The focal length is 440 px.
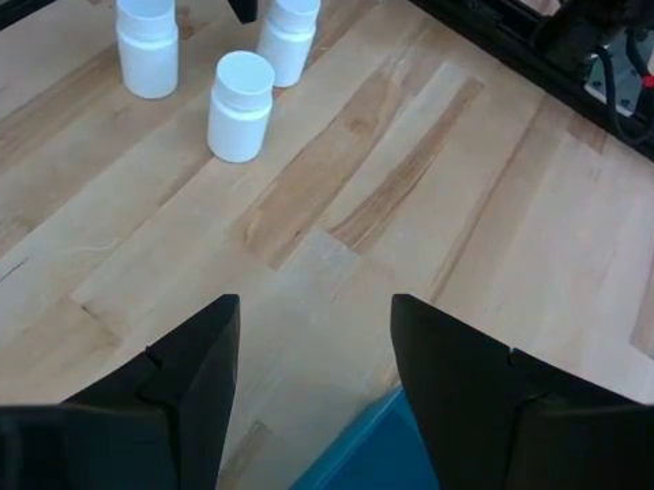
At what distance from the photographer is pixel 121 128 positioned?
305 millimetres

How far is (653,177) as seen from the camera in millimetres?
450

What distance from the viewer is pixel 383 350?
11.61 inches

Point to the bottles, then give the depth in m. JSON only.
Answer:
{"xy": [241, 101], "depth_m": 0.266}

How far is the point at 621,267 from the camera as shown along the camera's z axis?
388mm

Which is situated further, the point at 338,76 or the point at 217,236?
the point at 338,76

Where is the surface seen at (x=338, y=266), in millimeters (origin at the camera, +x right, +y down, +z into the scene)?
(7, 15, 310)

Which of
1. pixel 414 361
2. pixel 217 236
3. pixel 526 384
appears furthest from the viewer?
pixel 217 236

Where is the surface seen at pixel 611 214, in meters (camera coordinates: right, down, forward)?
(0.247, -0.027, 0.411)

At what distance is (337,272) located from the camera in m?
0.308

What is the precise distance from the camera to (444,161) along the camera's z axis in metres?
0.382

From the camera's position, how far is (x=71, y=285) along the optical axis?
0.251 m

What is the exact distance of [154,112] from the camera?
318mm

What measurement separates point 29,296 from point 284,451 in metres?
0.173

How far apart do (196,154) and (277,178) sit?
0.200 ft

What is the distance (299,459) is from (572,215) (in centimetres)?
30.5

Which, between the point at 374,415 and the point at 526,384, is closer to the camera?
the point at 526,384

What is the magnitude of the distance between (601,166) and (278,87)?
308mm
